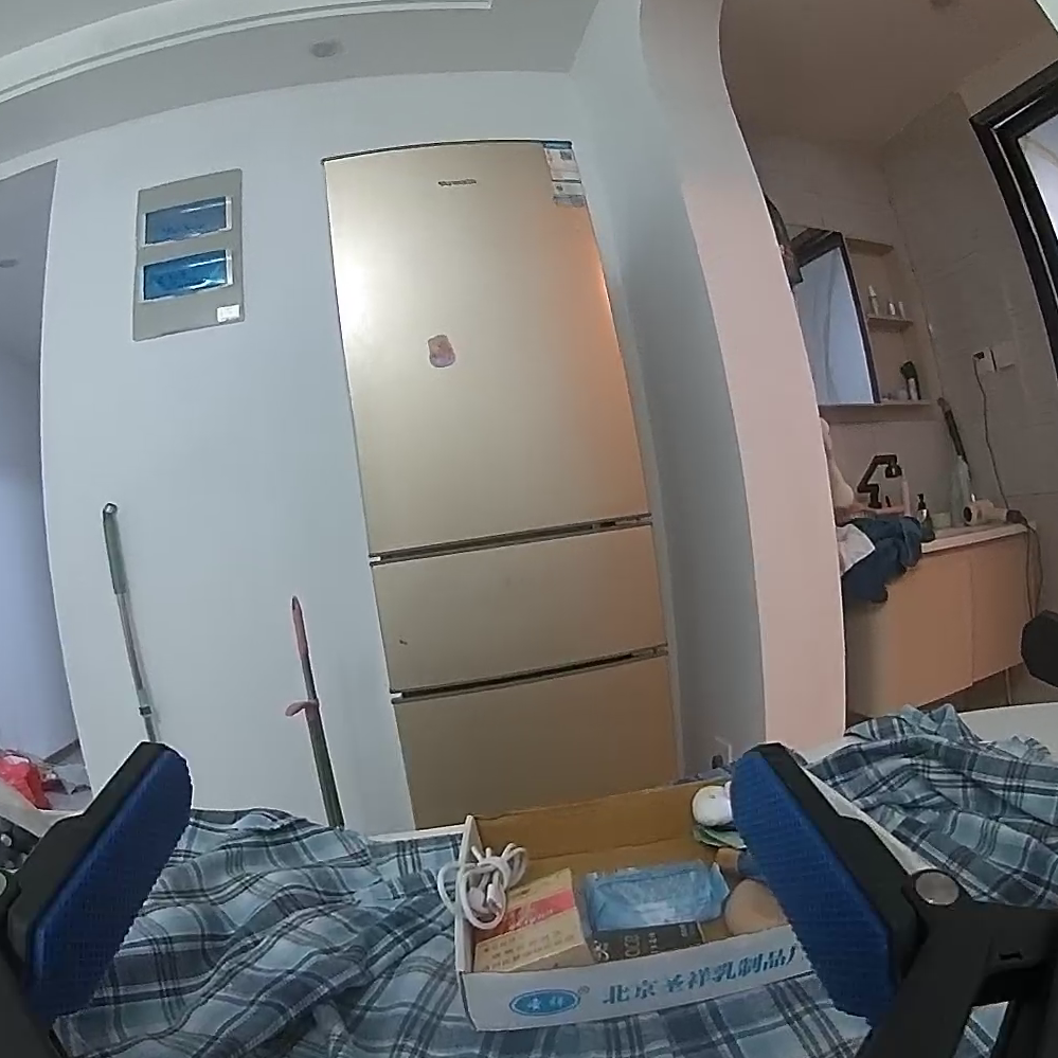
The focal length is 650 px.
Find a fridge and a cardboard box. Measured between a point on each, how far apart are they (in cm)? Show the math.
Fridge: at (513, 557), depth ≈ 114.7 cm
Cardboard box: at (648, 825), depth ≈ 41.4 cm
Gap in the image plane ≈ 19.1 cm
Depth gap = 114.7 - 41.4 = 73.3 cm
Straight-line distance = √(gap in the image plane² + depth gap²) = √(19.1² + 73.3²) = 75.7 cm
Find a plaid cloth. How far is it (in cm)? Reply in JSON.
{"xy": [278, 1040], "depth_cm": 22.8}
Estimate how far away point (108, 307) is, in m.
1.552
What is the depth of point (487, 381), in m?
1.144
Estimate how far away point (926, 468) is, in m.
1.766
